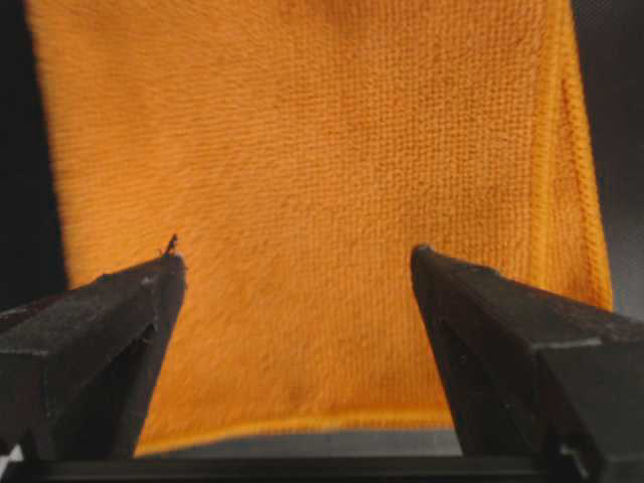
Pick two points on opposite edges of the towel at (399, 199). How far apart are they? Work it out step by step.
True size ~ 16.2 cm
Edge pixels: (64, 229), (595, 182)
Size in pixels = sqrt((595 - 64)**2 + (229 - 182)**2) = 533 px
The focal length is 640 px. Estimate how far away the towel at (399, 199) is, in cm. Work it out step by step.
Depth = focal length * true size / size in pixels = 640 * 16.2 / 533 = 19.5 cm
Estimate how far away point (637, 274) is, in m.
0.194
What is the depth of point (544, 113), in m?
0.174
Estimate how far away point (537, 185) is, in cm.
18.0
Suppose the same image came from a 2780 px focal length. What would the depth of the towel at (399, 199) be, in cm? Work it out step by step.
Depth = focal length * true size / size in pixels = 2780 * 16.2 / 533 = 84.5 cm
